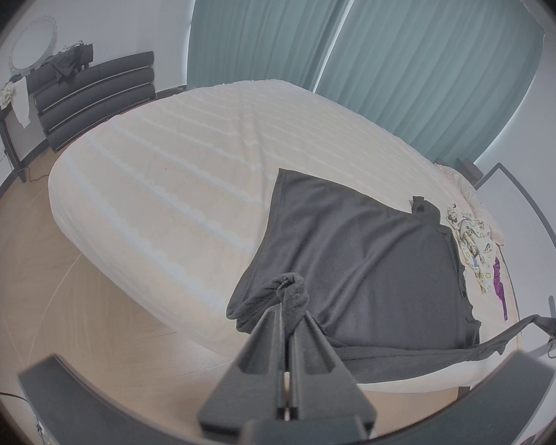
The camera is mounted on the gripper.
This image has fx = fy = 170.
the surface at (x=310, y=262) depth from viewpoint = 8.7 in.
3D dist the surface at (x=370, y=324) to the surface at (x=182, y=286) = 9.7 in.
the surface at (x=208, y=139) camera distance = 13.6 in.
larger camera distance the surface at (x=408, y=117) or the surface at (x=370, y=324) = The surface at (x=408, y=117).
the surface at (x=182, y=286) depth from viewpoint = 6.9 in.
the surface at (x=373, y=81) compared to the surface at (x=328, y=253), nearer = The surface at (x=328, y=253).
